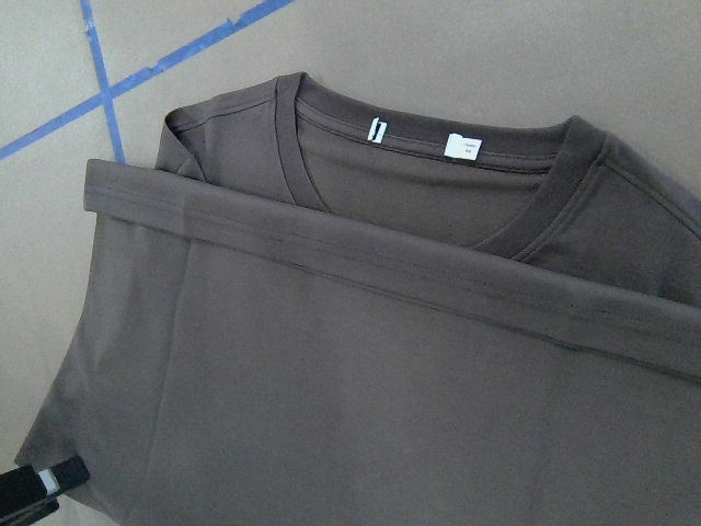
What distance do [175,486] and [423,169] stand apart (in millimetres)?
301

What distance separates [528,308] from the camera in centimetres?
28.1

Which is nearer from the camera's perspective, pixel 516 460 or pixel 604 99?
pixel 604 99

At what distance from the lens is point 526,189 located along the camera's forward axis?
0.914 feet

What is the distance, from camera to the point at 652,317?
0.842 ft

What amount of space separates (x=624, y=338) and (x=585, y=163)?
0.093 metres

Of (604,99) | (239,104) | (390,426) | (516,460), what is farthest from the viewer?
(239,104)

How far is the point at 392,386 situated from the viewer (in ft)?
1.032

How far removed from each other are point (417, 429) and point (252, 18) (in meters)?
0.290

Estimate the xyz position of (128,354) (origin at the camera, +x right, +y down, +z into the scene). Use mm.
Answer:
(-178, 74, 403)

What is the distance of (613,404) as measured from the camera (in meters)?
0.266

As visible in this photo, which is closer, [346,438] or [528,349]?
[528,349]

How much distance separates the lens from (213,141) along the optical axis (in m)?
0.361

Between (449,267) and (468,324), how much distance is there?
35mm

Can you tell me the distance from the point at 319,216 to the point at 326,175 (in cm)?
2.6

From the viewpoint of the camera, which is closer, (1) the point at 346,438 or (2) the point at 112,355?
(1) the point at 346,438

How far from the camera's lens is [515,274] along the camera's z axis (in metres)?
0.283

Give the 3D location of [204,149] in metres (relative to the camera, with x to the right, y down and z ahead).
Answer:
(-0.106, -0.080, 0.364)

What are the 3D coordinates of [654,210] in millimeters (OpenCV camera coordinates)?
(152, -25, 254)

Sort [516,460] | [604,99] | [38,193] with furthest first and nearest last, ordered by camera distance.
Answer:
[38,193]
[516,460]
[604,99]

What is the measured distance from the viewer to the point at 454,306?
29.7 centimetres

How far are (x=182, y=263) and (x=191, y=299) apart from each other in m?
0.028

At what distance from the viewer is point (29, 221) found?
1.462 feet
